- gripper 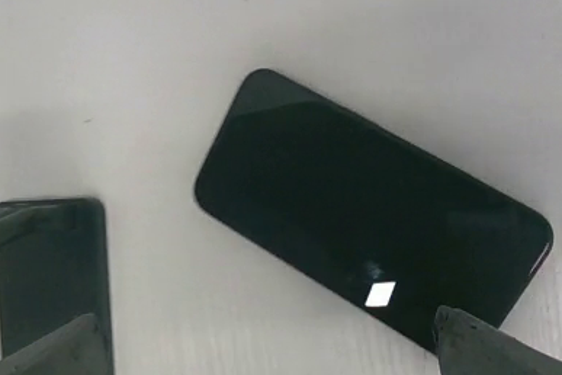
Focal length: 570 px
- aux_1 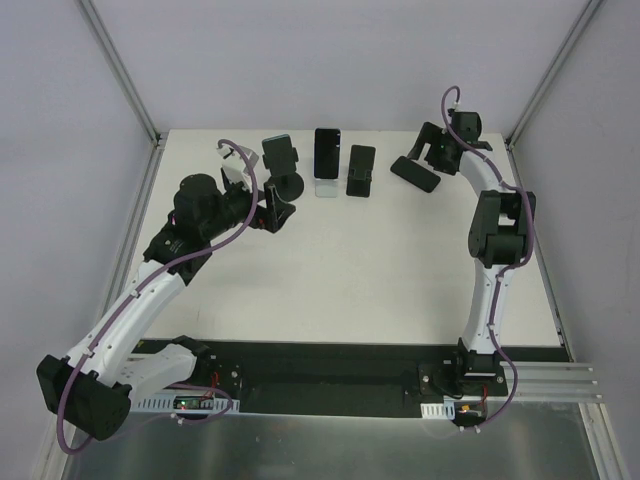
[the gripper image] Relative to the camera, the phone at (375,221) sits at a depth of 24 cm.
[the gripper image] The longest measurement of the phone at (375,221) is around 15 cm.
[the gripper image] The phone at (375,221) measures 7 cm across.
